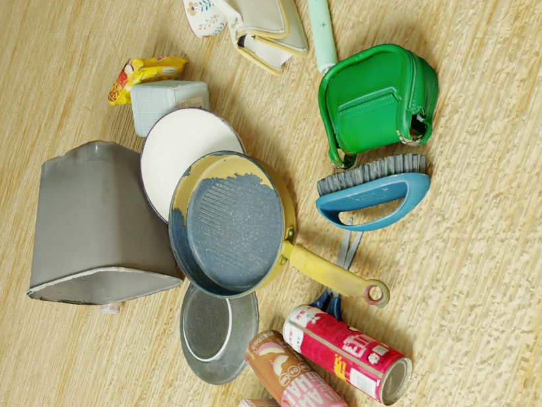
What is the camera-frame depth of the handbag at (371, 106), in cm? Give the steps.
Edges: (353, 55), (353, 165)
Real span parallel to the image plane ~ 12.3 cm
Span in pixels = 165 - 55 = 110 px
Focal length ~ 610 px
Depth = focal length * real span / span in pixels = 610 * 12.3 / 110 = 68.2 cm
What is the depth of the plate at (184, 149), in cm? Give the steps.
Edges: (147, 198), (229, 124)
Real span parallel to the image plane ~ 16.7 cm
Span in pixels = sqrt((229 - 147)**2 + (198 - 124)**2) = 110 px
Depth = focal length * real span / span in pixels = 610 * 16.7 / 110 = 92.6 cm
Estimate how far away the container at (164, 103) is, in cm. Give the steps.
Edges: (131, 108), (209, 108)
Real span parallel to the image plane ~ 12.9 cm
Span in pixels = 209 - 131 = 78 px
Depth = focal length * real span / span in pixels = 610 * 12.9 / 78 = 100.9 cm
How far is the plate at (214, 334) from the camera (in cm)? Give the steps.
Edges: (218, 297), (218, 384)
Real span parallel to the image plane ~ 12.5 cm
Span in pixels = 384 - 297 = 87 px
Depth = focal length * real span / span in pixels = 610 * 12.5 / 87 = 87.6 cm
